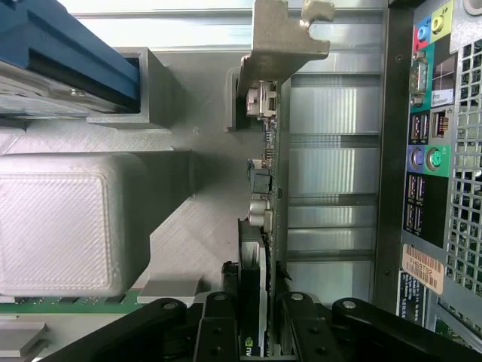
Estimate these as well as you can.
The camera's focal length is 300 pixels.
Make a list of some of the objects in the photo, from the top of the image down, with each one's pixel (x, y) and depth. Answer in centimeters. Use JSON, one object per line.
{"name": "blue plastic device", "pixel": [41, 37], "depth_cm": 7.8}
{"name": "white translucent plastic box", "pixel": [72, 225], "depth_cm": 5.4}
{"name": "green circuit board", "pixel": [126, 303], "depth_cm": 18.6}
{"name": "green circuit board", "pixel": [441, 328], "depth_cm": 18.5}

